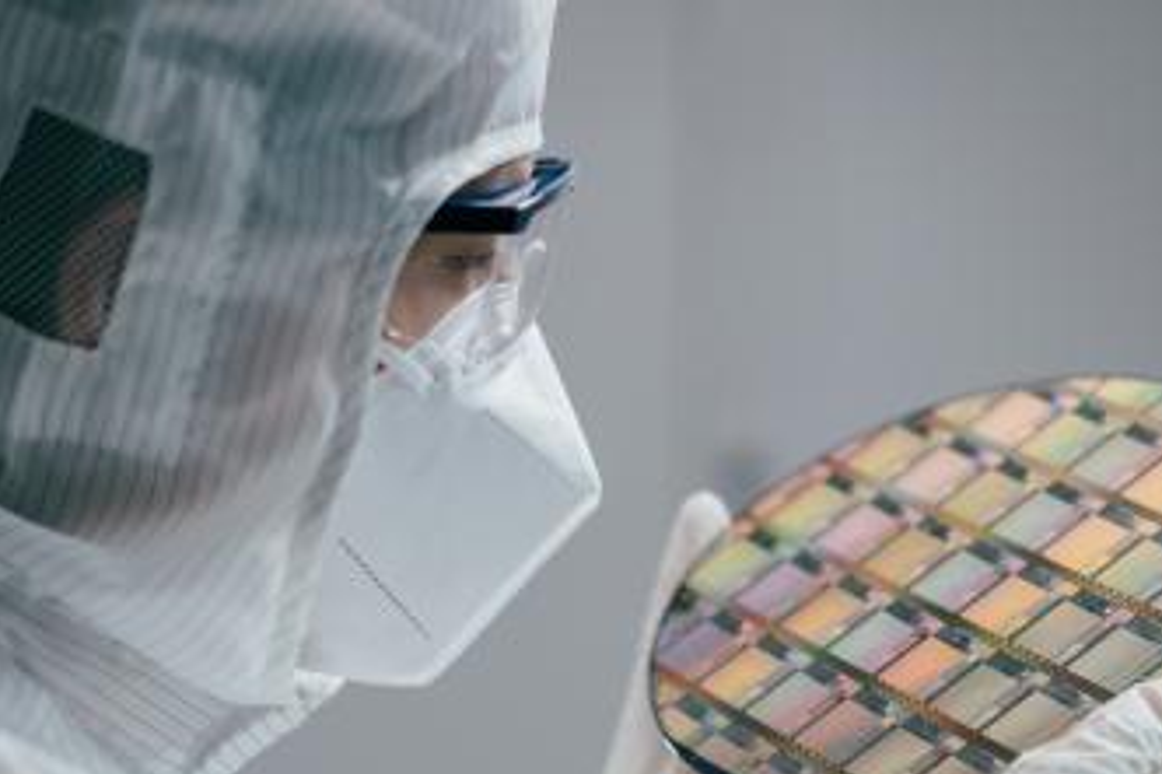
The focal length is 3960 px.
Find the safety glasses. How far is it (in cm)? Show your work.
Pixel: (474, 278)
Endpoints: (411, 372), (554, 159)
Apparent size = √((554 - 411)² + (372 - 159)²) = 257 px
Real size ≈ 7.1 cm
Distance = focal length × real size / apparent size = 3960 × 7.1 / 257 = 109.4 cm
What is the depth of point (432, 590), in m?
1.14
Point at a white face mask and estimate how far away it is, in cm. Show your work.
Pixel: (446, 516)
Endpoints: (344, 677), (547, 351)
Apparent size = √((547 - 344)² + (677 - 351)²) = 384 px
Real size ≈ 11.0 cm
Distance = focal length × real size / apparent size = 3960 × 11.0 / 384 = 113.4 cm
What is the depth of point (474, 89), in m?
1.00
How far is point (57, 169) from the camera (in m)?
0.97
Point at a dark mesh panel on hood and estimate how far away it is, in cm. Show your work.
Pixel: (64, 229)
Endpoints: (43, 334), (82, 127)
Apparent size = √((82 - 43)² + (334 - 127)²) = 211 px
Real size ≈ 5.2 cm
Distance = focal length × real size / apparent size = 3960 × 5.2 / 211 = 97.6 cm
